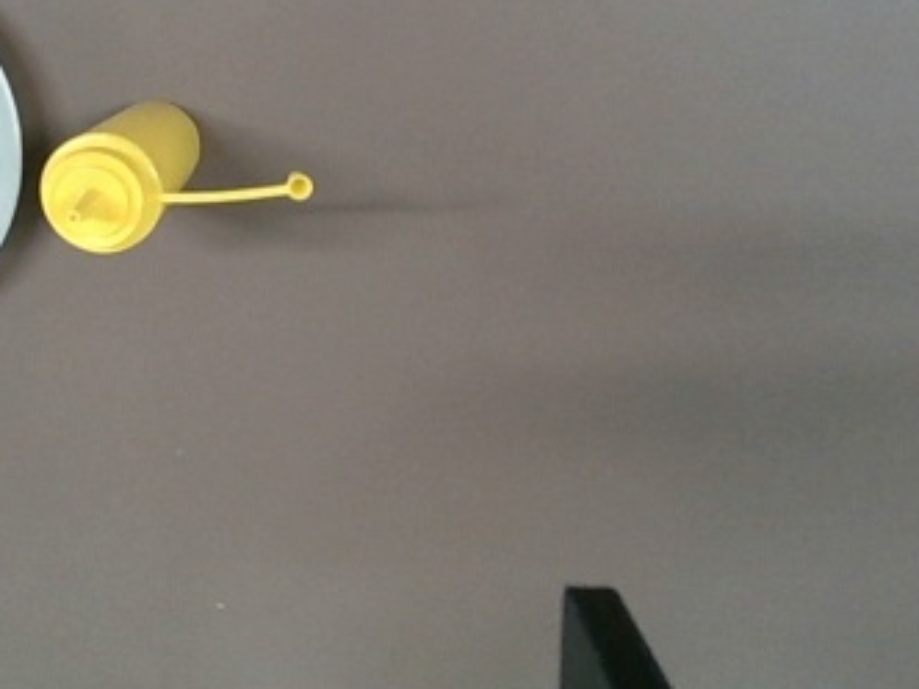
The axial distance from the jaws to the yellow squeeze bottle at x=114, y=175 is 0.247 m.
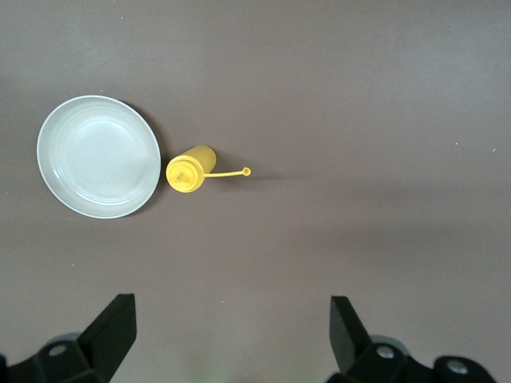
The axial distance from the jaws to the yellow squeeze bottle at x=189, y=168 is 0.247 m.
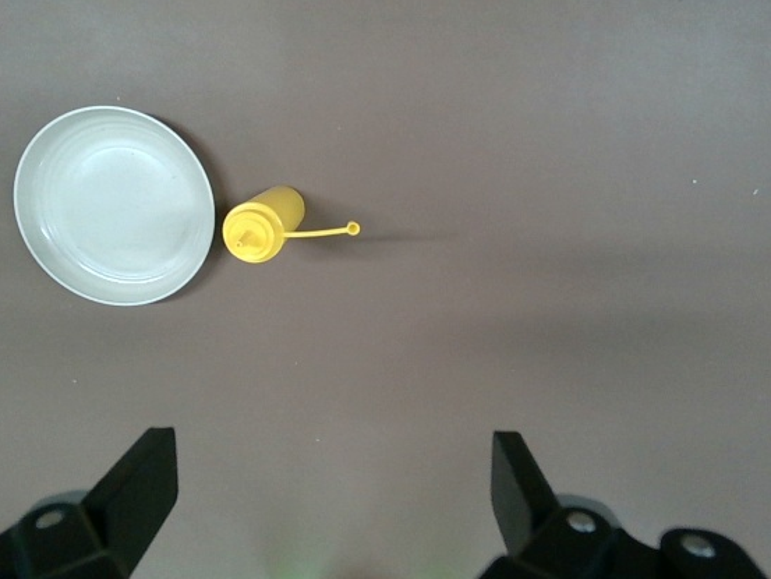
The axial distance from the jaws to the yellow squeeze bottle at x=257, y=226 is 0.247 m.
